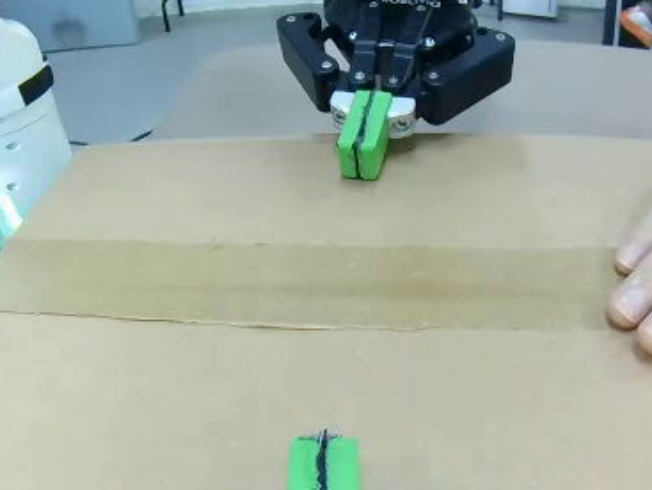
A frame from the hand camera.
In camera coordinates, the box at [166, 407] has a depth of nineteen centimetres.
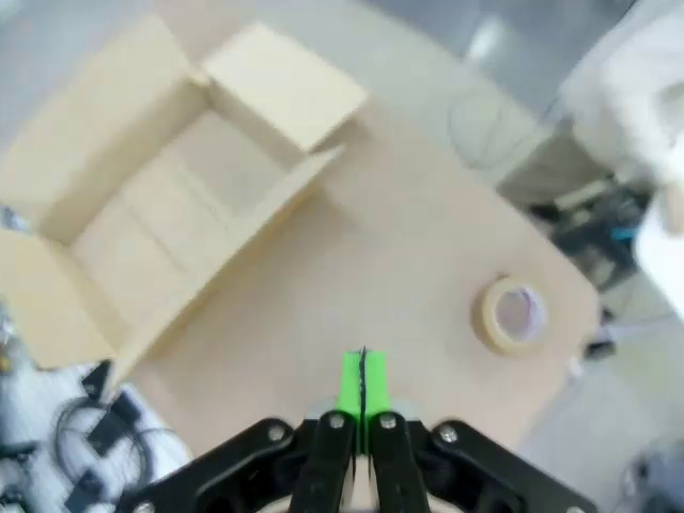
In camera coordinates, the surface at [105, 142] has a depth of forty-eight centimetres.
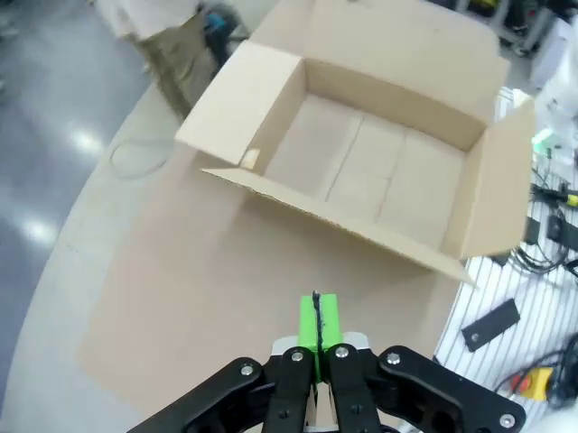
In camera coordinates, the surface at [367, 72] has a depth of fifty-one centimetres.
